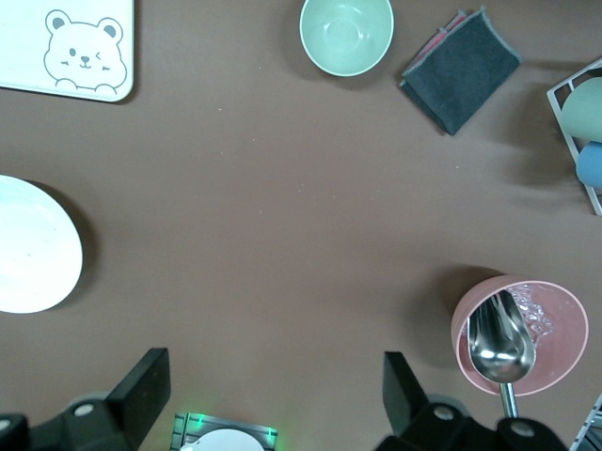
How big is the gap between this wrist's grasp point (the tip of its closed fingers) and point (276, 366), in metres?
0.526

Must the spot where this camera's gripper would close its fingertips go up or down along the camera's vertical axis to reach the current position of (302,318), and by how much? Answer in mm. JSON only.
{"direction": "down", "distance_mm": 97}

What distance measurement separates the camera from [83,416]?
102 millimetres

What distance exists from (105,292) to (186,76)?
0.378 meters

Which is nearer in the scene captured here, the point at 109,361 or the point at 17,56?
the point at 17,56

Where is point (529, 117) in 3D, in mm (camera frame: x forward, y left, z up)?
(542, -339, 164)

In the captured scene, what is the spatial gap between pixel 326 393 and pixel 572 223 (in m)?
0.510

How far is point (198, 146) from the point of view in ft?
1.799

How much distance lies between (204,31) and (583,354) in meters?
0.831

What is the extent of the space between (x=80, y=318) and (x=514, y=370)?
723 millimetres

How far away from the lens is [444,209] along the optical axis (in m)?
0.578

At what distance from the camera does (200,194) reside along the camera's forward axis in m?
0.568

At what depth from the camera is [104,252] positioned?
0.592 m

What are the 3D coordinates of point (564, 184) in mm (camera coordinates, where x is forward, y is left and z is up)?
(569, -413, 67)

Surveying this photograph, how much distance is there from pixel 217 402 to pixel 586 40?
2.723ft

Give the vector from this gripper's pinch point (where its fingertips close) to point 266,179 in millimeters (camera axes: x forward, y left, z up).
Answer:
(399, 46, 133)

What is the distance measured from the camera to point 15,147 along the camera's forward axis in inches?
21.48

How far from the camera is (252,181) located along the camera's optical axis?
564mm

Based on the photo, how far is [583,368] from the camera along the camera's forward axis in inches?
25.96

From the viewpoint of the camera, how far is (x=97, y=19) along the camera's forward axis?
50.0cm

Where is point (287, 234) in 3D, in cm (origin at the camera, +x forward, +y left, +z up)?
(58.7, 2.6, -1.2)

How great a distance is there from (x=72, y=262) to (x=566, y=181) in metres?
0.788

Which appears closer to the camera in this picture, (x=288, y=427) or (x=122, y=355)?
(x=122, y=355)

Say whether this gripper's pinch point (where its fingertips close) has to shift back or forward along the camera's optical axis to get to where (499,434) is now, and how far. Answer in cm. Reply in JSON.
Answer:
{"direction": "back", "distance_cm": 6.6}

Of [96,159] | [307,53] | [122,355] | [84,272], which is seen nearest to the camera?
[307,53]

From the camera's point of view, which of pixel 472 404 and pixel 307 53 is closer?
pixel 307 53

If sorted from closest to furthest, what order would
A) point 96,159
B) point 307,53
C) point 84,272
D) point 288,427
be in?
point 307,53 → point 96,159 → point 84,272 → point 288,427
